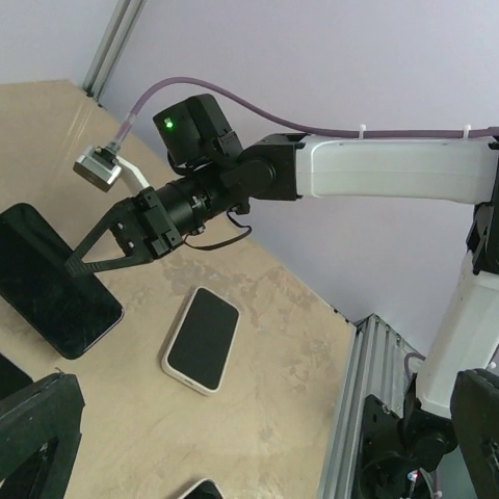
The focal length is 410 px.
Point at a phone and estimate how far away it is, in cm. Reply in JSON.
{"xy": [17, 252], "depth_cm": 37.0}
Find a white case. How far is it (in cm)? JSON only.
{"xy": [177, 374], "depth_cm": 45.5}
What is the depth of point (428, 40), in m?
0.61
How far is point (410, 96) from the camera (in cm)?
65.1
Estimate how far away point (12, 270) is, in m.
0.36
